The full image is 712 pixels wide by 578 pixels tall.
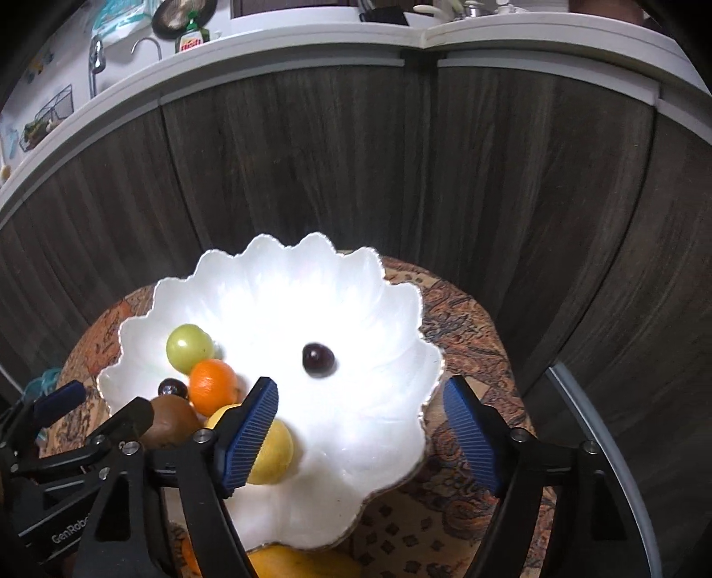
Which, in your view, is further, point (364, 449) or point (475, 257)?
point (475, 257)

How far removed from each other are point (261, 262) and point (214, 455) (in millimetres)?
239

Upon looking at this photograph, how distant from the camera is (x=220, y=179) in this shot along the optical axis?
37.4 centimetres

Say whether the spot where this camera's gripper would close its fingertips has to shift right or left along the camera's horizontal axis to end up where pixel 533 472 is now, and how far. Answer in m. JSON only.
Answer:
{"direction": "right", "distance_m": 0.046}

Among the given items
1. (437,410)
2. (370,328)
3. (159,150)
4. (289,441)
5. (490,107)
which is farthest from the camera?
(159,150)

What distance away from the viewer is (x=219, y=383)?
0.573 feet

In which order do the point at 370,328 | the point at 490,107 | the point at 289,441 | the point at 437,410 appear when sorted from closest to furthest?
the point at 289,441, the point at 437,410, the point at 370,328, the point at 490,107

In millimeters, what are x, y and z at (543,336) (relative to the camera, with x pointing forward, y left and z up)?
(294, -235, -38)

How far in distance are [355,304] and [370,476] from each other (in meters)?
0.148

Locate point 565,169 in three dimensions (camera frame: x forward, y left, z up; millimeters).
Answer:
(194, -208, 140)

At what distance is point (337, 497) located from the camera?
0.140m

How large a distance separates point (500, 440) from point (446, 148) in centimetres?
44.6

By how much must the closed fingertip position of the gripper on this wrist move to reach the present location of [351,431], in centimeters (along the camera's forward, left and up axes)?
(5.9, 0.8, -5.6)

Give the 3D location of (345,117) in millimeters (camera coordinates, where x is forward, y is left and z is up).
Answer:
(369, 25, 309)

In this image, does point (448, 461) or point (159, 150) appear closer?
point (448, 461)

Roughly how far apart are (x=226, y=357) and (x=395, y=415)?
174 millimetres

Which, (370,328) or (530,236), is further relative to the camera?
(530,236)

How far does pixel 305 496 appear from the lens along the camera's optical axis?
151 mm

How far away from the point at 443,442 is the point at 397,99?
48.9 centimetres

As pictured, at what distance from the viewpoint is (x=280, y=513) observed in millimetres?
137

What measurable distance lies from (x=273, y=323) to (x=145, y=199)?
0.352 m

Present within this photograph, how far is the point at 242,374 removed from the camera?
233mm

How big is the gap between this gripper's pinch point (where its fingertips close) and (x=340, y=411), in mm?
90

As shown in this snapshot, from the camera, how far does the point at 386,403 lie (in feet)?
0.608

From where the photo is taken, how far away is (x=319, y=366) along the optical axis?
21.6cm

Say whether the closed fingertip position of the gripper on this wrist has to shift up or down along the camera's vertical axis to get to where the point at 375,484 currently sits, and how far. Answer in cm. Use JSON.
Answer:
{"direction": "down", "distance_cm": 5.9}

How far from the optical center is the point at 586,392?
9.21 inches
